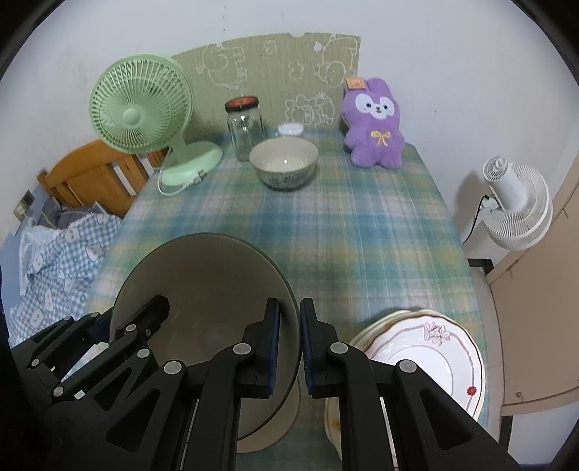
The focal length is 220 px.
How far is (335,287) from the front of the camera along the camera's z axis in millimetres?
295

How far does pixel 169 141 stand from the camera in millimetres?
361

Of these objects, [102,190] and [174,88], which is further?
[102,190]

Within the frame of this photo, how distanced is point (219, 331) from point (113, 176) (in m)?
0.859

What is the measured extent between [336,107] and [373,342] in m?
0.518

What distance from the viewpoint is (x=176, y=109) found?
0.292 m

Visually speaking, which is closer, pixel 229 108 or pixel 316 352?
pixel 316 352

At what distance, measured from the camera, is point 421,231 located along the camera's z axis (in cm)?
33.6

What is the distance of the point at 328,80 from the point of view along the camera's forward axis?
40.6 centimetres

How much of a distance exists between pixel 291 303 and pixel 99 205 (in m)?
1.078

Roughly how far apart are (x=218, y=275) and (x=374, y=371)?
0.116 meters

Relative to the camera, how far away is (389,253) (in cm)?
31.7

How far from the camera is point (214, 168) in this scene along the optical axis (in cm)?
47.1

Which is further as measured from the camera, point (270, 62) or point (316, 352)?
point (270, 62)

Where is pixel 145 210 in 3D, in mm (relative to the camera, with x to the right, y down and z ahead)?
(-314, -84, 415)

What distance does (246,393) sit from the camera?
6.6cm

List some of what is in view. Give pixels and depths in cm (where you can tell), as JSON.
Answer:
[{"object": "small orange tag", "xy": [355, 83], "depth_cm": 37.3}, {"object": "purple plush rabbit", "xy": [374, 123], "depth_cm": 37.6}, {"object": "cream dish", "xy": [267, 431]}]

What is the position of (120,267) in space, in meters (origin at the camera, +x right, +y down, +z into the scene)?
(-0.318, 0.037, 0.334)
